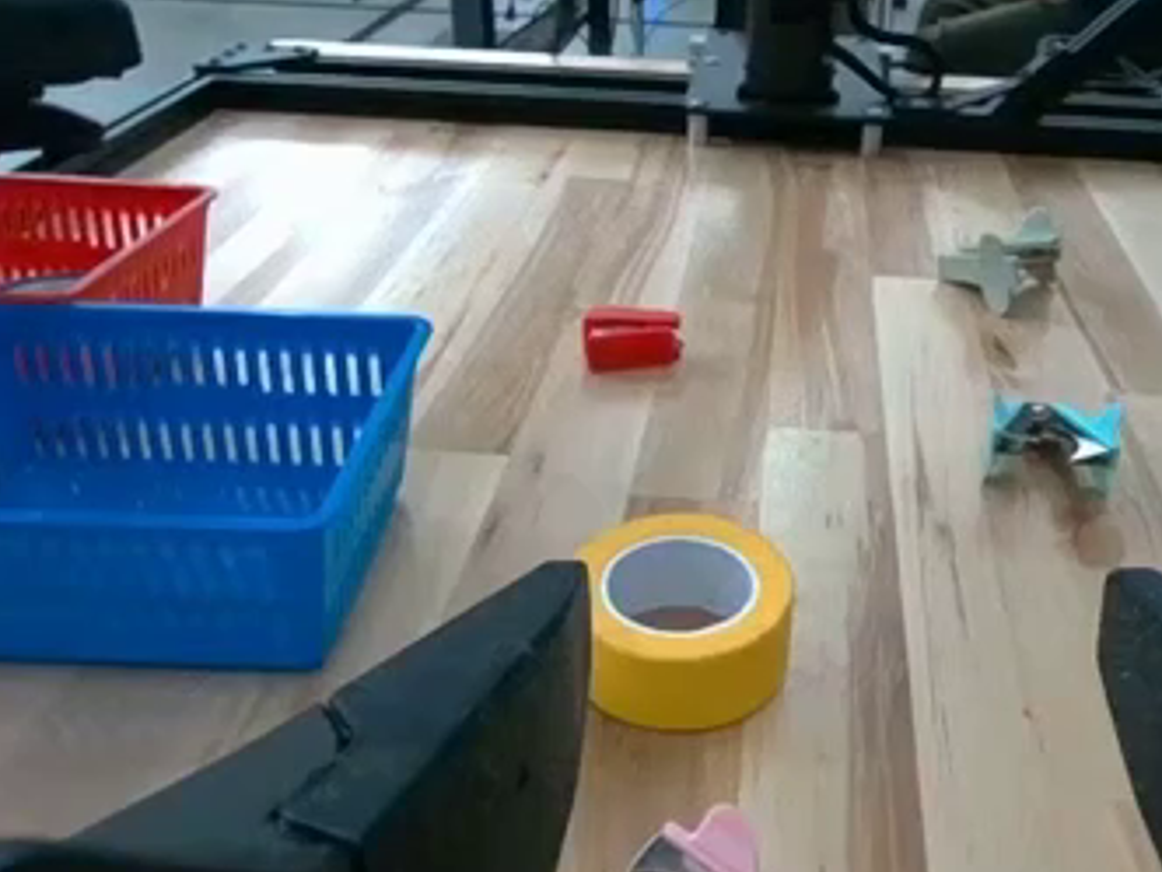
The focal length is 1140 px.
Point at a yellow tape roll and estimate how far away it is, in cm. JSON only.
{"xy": [691, 576], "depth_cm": 32.0}
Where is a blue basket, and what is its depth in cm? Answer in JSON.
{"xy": [85, 485], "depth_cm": 37.1}
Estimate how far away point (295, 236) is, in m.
0.568
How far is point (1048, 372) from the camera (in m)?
0.473
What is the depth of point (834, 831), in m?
0.272
